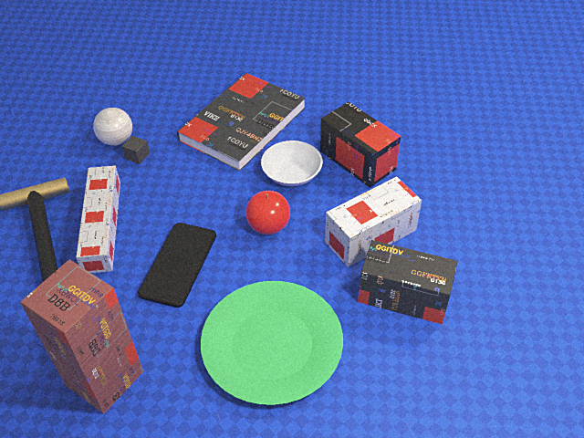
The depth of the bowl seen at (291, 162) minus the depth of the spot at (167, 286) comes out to 175 mm.
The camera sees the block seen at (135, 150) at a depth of 1169 mm.
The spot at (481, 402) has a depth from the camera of 888 mm.
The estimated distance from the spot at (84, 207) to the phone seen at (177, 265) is 179 mm.
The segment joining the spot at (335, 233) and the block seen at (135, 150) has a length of 390 mm.
